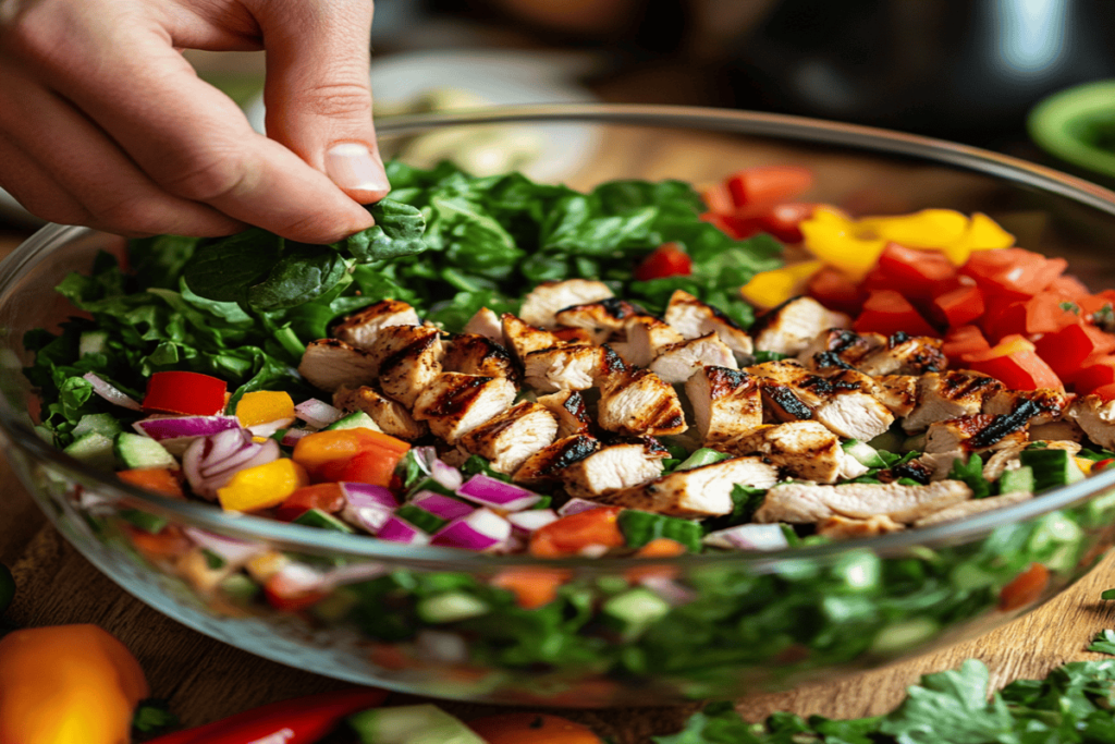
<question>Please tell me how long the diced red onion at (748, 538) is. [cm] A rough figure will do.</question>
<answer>~2 cm</answer>
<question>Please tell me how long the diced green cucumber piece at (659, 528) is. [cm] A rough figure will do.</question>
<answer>~2 cm</answer>
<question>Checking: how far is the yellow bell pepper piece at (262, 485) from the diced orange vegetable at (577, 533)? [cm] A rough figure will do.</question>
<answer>~9 cm</answer>
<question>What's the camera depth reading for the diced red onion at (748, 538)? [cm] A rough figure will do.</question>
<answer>~38 cm</answer>
